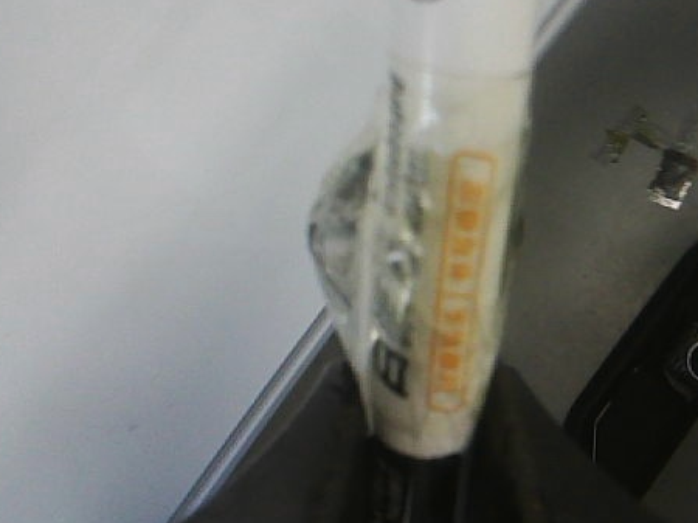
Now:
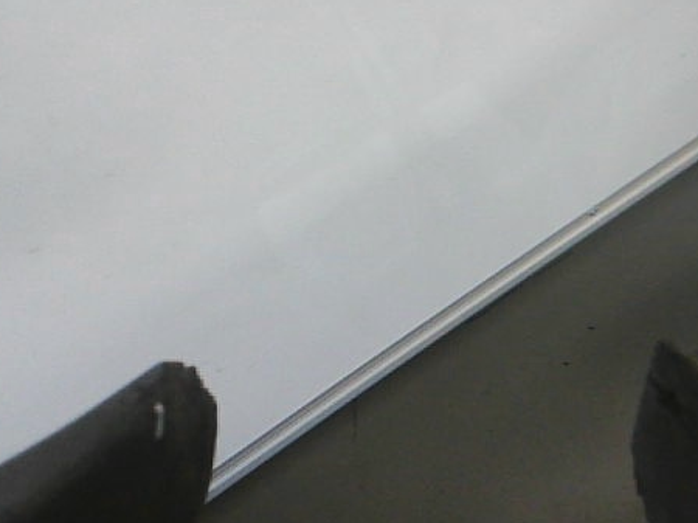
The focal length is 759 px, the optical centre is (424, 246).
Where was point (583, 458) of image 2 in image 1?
[540, 262]
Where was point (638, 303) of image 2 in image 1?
[555, 89]
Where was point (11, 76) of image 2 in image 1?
out of view
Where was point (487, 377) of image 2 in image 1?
hidden
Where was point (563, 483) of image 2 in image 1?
[527, 291]
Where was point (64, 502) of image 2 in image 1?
on the gripper
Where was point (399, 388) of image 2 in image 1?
hidden
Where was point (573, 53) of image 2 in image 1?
out of view
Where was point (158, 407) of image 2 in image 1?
on the gripper
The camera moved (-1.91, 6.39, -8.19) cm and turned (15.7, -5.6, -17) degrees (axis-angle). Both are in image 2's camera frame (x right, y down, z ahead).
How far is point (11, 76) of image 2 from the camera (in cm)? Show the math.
Match in image 1: out of view, so can't triangulate
Depth by eye: about 30.3 cm
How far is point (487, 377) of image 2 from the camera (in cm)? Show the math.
Match in image 1: hidden, so can't triangulate
Depth by eye: about 111.5 cm
